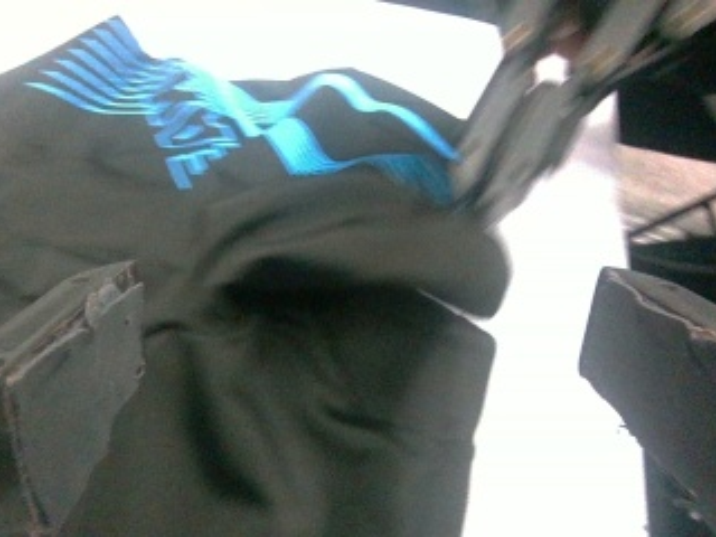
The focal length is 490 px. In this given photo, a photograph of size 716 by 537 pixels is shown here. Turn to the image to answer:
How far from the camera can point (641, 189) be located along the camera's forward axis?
119.8 cm

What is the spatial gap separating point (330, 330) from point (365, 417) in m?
0.040

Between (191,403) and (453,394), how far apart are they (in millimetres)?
101

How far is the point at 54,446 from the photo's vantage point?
6.3 cm

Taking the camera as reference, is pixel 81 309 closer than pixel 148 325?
Yes

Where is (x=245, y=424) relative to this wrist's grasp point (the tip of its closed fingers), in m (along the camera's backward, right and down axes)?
(-0.059, -0.041, 0.049)

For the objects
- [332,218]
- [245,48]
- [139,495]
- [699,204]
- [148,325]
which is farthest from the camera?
[699,204]

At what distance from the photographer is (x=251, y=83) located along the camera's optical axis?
1.069 feet

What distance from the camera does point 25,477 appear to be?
57 mm

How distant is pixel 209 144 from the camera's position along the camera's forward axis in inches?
10.91

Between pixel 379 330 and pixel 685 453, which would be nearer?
pixel 685 453

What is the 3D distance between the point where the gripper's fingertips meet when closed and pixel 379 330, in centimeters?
9.8

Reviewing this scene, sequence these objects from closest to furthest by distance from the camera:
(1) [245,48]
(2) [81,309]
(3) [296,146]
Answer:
1. (2) [81,309]
2. (3) [296,146]
3. (1) [245,48]

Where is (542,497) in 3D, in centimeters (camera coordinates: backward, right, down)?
(-17.5, 6.4, 8.1)

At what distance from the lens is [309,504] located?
0.528 ft

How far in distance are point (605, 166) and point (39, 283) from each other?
326mm

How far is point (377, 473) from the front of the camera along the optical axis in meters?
0.172

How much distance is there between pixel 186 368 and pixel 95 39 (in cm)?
24.5

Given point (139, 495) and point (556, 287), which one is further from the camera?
point (556, 287)

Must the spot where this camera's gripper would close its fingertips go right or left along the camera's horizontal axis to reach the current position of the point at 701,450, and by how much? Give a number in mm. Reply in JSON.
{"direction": "right", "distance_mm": 49}

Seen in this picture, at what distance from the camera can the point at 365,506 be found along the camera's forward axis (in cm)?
16.3

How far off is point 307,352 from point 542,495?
99 mm

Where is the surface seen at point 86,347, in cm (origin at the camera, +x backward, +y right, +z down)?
(-7.0, -4.1, 1.2)

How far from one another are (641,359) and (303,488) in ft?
0.389

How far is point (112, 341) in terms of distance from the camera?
0.079 meters

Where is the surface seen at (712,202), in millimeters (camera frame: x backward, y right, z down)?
(-1109, 763, -143)

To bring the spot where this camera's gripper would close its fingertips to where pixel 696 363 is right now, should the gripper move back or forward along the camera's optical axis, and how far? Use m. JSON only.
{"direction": "back", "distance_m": 0.040}
